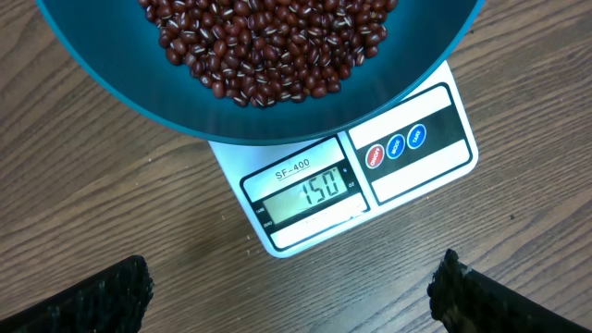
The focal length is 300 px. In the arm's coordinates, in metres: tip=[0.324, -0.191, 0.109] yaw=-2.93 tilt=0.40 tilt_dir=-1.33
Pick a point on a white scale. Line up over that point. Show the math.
White scale: at (313, 186)
Spot straight below the gripper: (297, 209)
Gap right in the picture ≈ 0.011 m
Gap up in the picture ≈ 0.016 m
Picture right, in the arm's axes = (cos(yaw), sin(yaw)) = (cos(-2.93), sin(-2.93)) = (-0.978, -0.210)
Picture up, in the arm's axes = (-sin(yaw), cos(yaw)) = (0.210, -0.978)
Move = gap right * picture right + gap up * picture up = 0.011 * (-0.978, -0.210) + 0.016 * (0.210, -0.978) = (-0.007, -0.018) m
Target = tip + move = (0.324, -0.191) + (-0.007, -0.018) = (0.317, -0.209) m
Length of the move = sqrt((-0.007)^2 + (-0.018)^2) = 0.019 m
Lined up already (within 0.02 m)? 0.019 < 0.02, so yes
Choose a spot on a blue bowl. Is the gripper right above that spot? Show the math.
Blue bowl: at (107, 35)
Spot straight below the gripper: (297, 209)
Gap right in the picture ≈ -0.081 m
Gap up in the picture ≈ 0.087 m
Picture right, in the arm's axes = (cos(yaw), sin(yaw)) = (cos(-2.93), sin(-2.93)) = (-0.978, -0.210)
Picture up, in the arm's axes = (-sin(yaw), cos(yaw)) = (0.210, -0.978)
Move = gap right * picture right + gap up * picture up = -0.081 * (-0.978, -0.210) + 0.087 * (0.210, -0.978) = (0.097, -0.068) m
Target = tip + move = (0.324, -0.191) + (0.097, -0.068) = (0.421, -0.259) m
Length of the move = sqrt(0.097^2 + (-0.068)^2) = 0.118 m
Lined up (within 0.02 m)? 0.118 >= 0.02, so no
